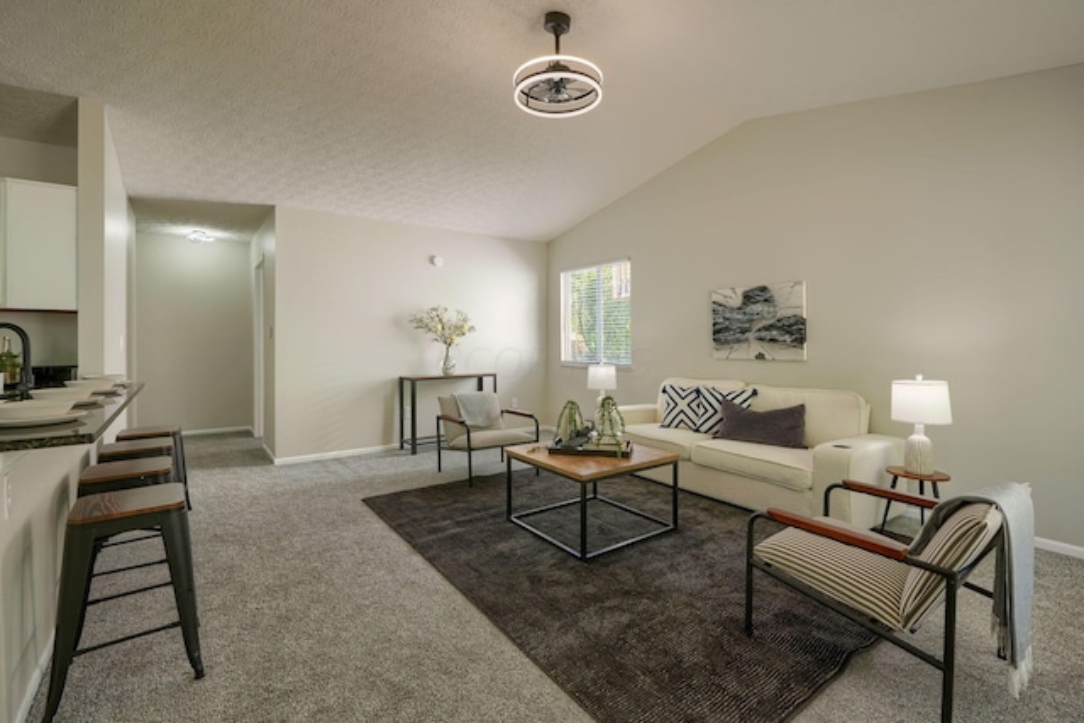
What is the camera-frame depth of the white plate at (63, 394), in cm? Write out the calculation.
Opposite edges: (32, 396), (95, 398)
Actual size across the view ≈ 25.0 cm
Size in pixels = √((95 − 32)² + (398 − 396)²) = 63 px
Focal length ≈ 510 px
Depth = focal length × actual size / size in pixels = 510 × 25.0 / 63 = 202.4 cm
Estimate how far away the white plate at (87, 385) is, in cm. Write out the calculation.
Opposite edges: (64, 384), (116, 388)
Actual size across the view ≈ 25.0 cm
Size in pixels = √((116 − 64)² + (388 − 384)²) = 52 px
Depth = focal length × actual size / size in pixels = 510 × 25.0 / 52 = 245.2 cm
